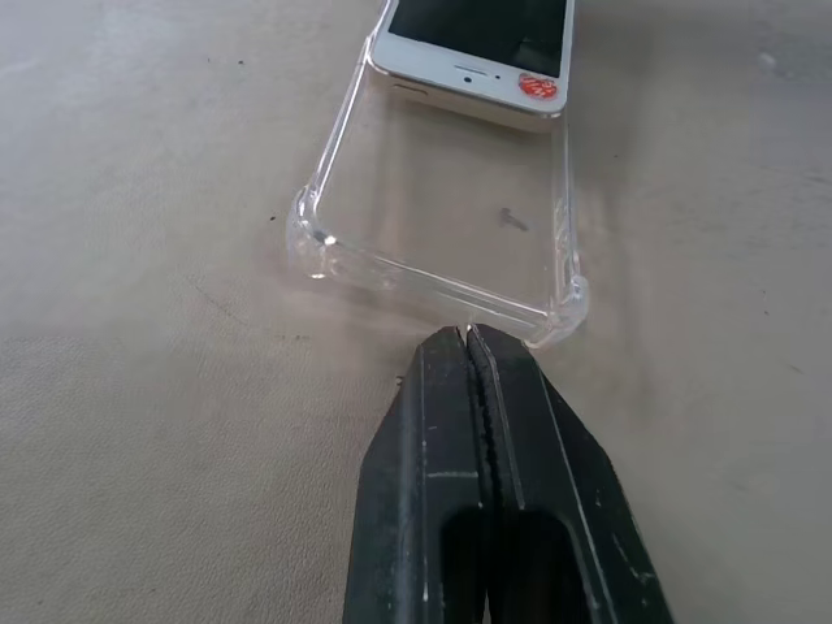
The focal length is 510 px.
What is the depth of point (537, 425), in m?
0.067
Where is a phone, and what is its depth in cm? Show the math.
Position in the image: (489, 59)
Endpoints: (372, 65), (568, 65)
Size in the image = 568 − 372 = 196 px
True size ≈ 5.3 cm
Distance from the camera = focal length × true size ÷ size in the image = 510 × 5.3 ÷ 196 = 13.8 cm
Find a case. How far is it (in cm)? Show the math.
Position in the image: (432, 207)
Endpoints: (325, 147), (577, 253)
Size in the image = √((577 − 325)² + (253 − 147)²) = 273 px
True size ≈ 6.5 cm
Distance from the camera = focal length × true size ÷ size in the image = 510 × 6.5 ÷ 273 = 12.1 cm
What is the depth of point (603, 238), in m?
0.122
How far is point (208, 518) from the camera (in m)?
0.079
